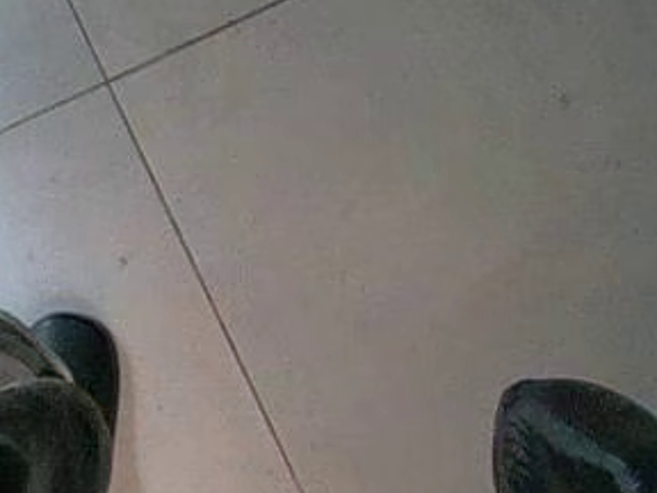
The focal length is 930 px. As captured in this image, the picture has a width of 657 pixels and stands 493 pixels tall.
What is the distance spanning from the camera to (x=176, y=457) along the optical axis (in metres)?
0.61

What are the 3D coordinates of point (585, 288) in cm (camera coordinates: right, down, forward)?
(17.4, 3.0, 64.4)

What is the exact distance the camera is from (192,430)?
2.008ft

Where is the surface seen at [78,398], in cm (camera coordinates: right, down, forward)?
(-2.6, 1.6, 9.5)

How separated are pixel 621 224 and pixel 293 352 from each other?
239 millimetres

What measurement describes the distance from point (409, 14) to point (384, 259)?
0.16m

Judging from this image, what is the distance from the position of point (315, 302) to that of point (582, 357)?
18.8 cm

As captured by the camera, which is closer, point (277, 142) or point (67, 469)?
point (67, 469)

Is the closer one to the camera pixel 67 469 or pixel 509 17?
pixel 67 469

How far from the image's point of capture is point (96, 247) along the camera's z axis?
23.77 inches

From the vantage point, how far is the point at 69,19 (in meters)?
0.60

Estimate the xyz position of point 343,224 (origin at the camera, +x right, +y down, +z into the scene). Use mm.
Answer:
(9, -13, 624)

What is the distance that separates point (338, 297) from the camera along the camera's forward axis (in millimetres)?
623

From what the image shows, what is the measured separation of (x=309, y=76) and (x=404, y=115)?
0.224ft

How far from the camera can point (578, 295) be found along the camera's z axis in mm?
643

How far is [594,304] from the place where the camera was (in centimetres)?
64.5

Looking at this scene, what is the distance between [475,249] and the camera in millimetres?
635

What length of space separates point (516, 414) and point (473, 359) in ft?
1.80

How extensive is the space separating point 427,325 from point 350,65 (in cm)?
18.0

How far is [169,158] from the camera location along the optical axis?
2.001 ft
